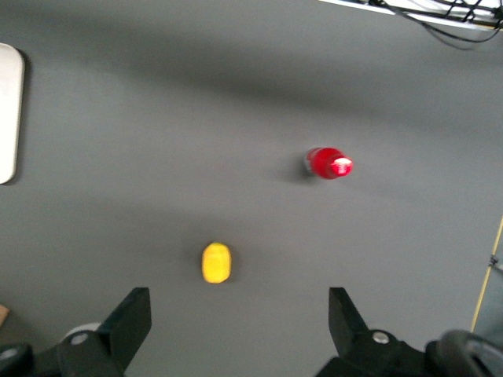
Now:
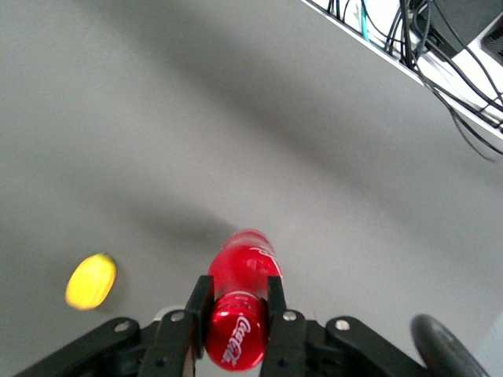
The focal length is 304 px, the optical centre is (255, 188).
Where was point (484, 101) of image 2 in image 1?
[448, 5]
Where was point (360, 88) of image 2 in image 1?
[346, 39]
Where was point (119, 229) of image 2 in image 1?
[216, 220]
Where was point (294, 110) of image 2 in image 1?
[303, 79]
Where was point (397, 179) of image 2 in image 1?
[401, 96]
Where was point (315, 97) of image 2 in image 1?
[315, 62]
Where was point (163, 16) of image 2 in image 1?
[177, 51]
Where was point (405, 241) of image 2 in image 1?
[426, 139]
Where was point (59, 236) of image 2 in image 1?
[177, 243]
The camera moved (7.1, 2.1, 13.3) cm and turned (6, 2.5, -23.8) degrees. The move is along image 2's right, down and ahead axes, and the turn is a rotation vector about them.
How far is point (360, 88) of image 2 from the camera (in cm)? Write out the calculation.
Match in image 1: (346, 39)
Lens distortion: small
With the camera's turn undone = (346, 39) rotated by (-6, -2.5, 23.8) degrees = (372, 121)
Shift in y = 121 - 88 = 33 px
Pixels from centre = 121 - 188 = -67 px
Depth = (focal length * move down - pixels from centre * move ahead) / shift = (304 * 2.1 - (-67) * 13.3) / 33 = (638.4 - (-891.1)) / 33 = 1529.5 / 33 = 46.3 cm
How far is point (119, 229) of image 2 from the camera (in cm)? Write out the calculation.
Match in image 1: (216, 220)
Lens distortion: small
With the camera's turn undone = (216, 220) rotated by (-6, -2.5, 23.8) degrees = (186, 230)
Shift in x = 186 - 119 = 67 px
Pixels from centre = 186 - 255 = -69 px
Depth = (focal length * move right - pixels from centre * move ahead) / shift = (304 * 7.1 - (-69) * 13.3) / 67 = (2158.4 - (-917.7)) / 67 = 3076.1 / 67 = 45.9 cm
